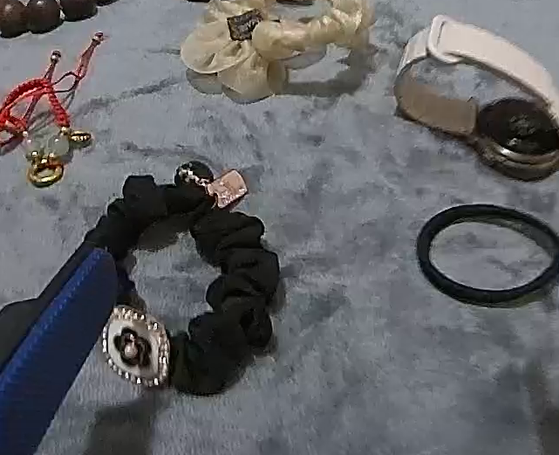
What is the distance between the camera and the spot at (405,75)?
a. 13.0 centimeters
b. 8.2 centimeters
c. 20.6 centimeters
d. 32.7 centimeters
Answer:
c.
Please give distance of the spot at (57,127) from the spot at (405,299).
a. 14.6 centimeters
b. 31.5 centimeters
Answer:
a.
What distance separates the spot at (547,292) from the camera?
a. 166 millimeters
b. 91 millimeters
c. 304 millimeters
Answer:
a.
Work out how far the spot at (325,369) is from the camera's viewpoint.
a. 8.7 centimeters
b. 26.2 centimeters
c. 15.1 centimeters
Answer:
c.
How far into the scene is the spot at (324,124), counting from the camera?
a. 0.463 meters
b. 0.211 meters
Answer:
b.
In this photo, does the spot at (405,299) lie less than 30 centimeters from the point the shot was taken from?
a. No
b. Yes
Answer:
b.
